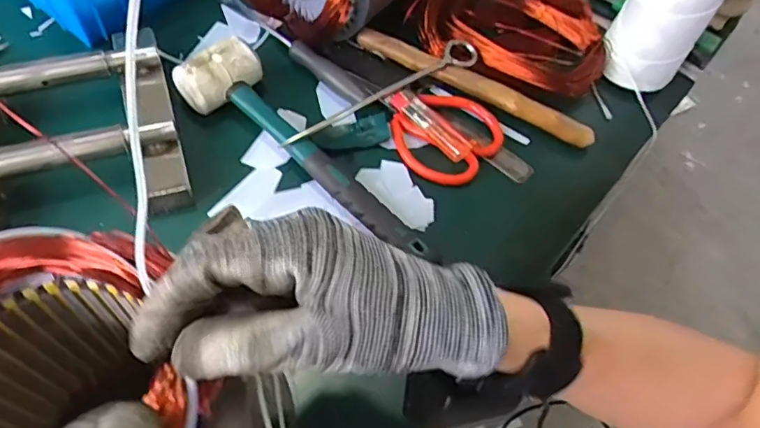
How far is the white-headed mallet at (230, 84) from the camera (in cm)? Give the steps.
Edge pixels: (214, 43), (430, 260)
True size ≈ 26.1 cm
Apparent size = √((430 - 214)² + (260 - 43)²) = 306 px
Focal length ≈ 530 px
Depth = focal length × true size / apparent size = 530 × 26.1 / 306 = 45.2 cm
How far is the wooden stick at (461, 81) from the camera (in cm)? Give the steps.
Edge pixels: (360, 32), (594, 141)
True size ≈ 25.1 cm
Apparent size = √((594 - 360)² + (141 - 32)²) = 258 px
Depth = focal length × true size / apparent size = 530 × 25.1 / 258 = 51.6 cm
